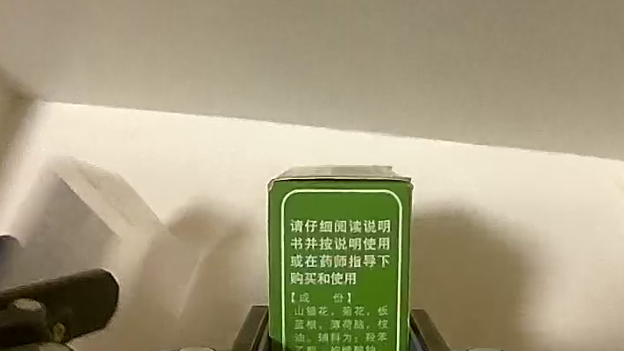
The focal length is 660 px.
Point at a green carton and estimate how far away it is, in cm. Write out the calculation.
Position in the image: (341, 224)
Endpoints: (271, 336), (406, 336)
Size in pixels = 406 − 271 = 135 px
Actual size ≈ 2.6 cm
Depth = focal length × actual size / size in pixels = 660 × 2.6 / 135 = 12.7 cm
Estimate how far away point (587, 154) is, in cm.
23.4
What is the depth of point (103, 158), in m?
0.292
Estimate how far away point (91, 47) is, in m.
0.254
